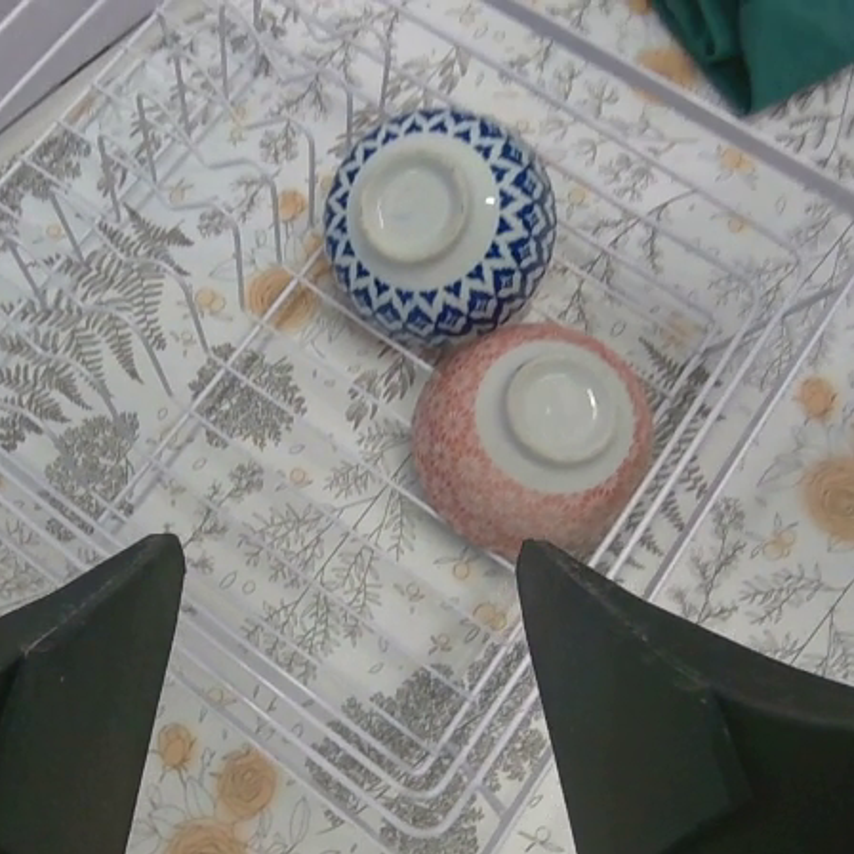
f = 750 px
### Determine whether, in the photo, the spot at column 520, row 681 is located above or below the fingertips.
below

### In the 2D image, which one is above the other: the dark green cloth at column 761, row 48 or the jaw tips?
the dark green cloth at column 761, row 48

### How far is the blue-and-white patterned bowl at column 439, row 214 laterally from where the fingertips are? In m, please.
0.037m to the right

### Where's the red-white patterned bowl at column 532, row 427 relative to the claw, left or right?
right

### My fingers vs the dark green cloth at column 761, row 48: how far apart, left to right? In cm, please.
21.9cm to the right

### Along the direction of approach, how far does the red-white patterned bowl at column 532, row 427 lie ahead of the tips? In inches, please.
5.1in

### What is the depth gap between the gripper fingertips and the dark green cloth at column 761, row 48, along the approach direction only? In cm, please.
34.8cm

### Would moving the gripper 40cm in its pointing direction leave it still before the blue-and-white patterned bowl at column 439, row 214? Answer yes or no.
no

